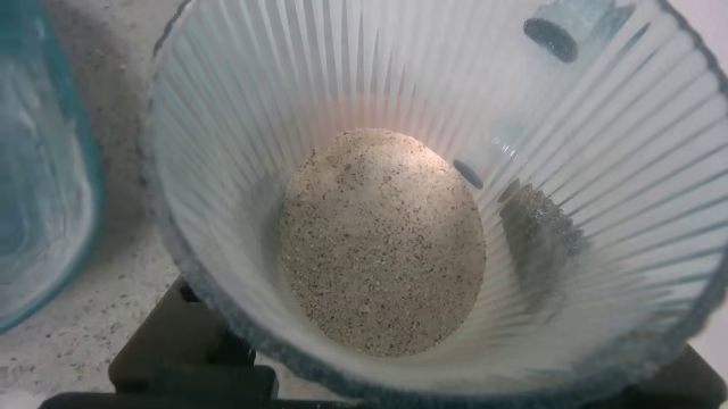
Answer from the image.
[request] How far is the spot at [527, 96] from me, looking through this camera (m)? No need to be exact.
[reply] 0.13 m
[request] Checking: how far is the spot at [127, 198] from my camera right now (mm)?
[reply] 245 mm
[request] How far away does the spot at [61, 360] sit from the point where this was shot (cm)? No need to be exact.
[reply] 21 cm
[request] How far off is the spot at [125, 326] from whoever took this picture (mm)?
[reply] 227 mm
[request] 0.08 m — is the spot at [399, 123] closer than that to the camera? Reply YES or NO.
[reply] NO
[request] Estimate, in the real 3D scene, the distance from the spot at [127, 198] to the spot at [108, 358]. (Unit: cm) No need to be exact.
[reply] 10 cm
